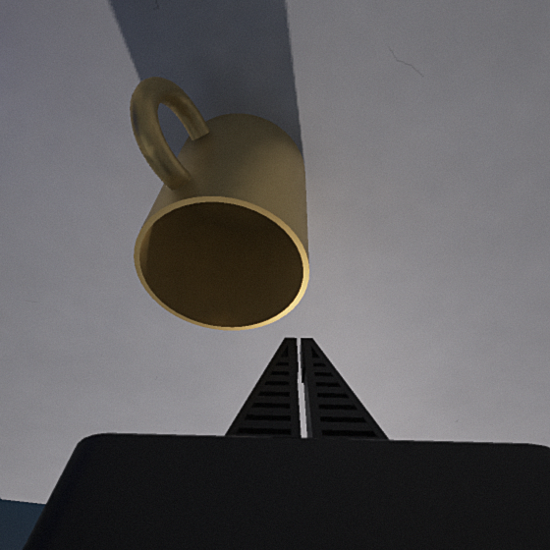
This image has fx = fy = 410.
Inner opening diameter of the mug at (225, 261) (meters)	0.067
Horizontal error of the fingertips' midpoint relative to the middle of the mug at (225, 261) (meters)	0.033
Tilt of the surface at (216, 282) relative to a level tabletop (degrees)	90
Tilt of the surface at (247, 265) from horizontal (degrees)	90
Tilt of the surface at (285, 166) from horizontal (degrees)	90
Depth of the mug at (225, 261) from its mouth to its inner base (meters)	0.077
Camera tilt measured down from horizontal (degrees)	49
